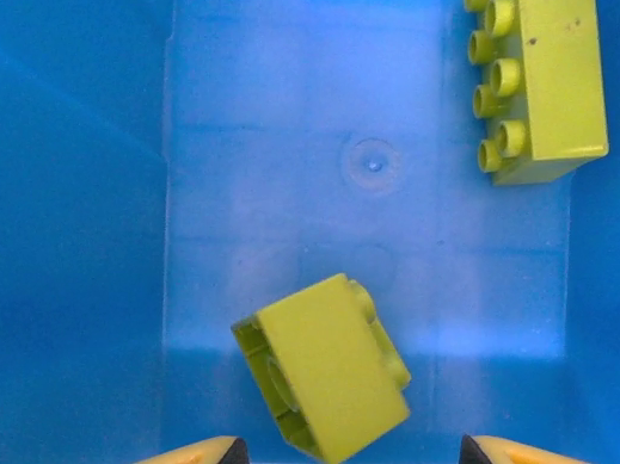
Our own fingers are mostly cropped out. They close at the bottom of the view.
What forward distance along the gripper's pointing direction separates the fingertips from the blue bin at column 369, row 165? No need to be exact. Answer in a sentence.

Looking down the gripper's axis, the fingertips are behind the blue bin at column 369, row 165 by 8 centimetres.

